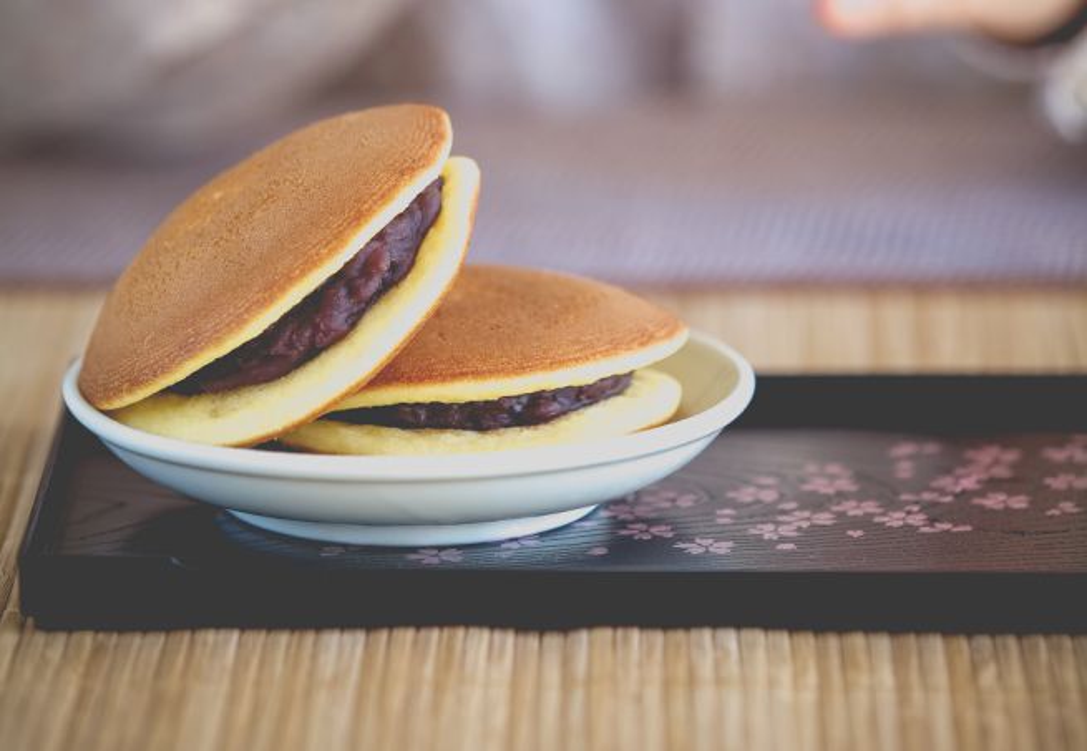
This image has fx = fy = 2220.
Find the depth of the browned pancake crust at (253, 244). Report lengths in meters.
It's roughly 0.47 m from the lens.
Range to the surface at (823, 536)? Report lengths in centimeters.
It's 48 cm away.
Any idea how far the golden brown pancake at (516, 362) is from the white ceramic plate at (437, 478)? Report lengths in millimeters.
That's roughly 35 mm.
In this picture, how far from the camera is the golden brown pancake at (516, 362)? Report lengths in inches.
Around 18 in.
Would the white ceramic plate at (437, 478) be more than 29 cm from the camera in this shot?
Yes
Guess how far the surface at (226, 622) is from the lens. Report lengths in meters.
The depth is 0.46 m.
